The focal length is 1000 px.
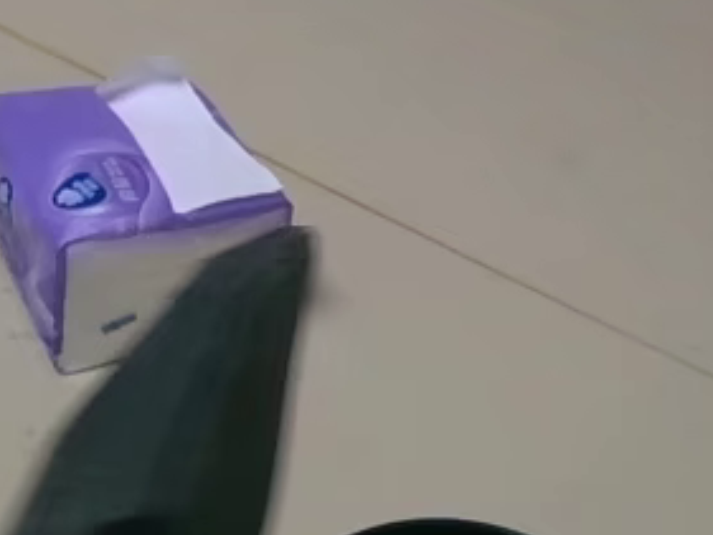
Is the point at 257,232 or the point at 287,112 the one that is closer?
the point at 257,232

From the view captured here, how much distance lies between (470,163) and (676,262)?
0.131 m

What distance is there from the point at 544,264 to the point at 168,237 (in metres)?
0.201

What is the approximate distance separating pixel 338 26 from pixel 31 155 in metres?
0.358

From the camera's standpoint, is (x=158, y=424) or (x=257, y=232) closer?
(x=158, y=424)

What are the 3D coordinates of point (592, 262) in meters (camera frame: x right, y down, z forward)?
(0.121, -0.003, 0.504)

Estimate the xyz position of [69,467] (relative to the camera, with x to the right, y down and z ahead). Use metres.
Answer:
(-0.022, 0.015, 0.080)

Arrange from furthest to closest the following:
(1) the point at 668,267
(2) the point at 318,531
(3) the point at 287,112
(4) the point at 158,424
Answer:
(3) the point at 287,112 > (1) the point at 668,267 > (2) the point at 318,531 > (4) the point at 158,424

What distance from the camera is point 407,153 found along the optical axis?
1.872 feet

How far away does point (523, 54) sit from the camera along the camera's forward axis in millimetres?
723

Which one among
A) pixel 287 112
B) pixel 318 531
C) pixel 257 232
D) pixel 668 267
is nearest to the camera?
pixel 318 531

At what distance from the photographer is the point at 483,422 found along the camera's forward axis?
399mm

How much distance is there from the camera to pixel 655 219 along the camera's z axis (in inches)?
21.52

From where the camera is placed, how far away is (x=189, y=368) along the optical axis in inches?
3.52

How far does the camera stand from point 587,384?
42.6 cm

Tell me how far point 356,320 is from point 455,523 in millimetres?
240

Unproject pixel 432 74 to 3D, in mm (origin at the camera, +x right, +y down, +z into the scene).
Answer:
(52, -132, 668)

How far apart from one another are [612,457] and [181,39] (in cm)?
41.0

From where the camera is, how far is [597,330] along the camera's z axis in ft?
1.501

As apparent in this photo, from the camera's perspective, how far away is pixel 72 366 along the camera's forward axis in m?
0.392

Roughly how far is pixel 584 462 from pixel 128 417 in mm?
327

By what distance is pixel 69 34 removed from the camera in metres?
0.640

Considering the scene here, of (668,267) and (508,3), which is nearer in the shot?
(668,267)
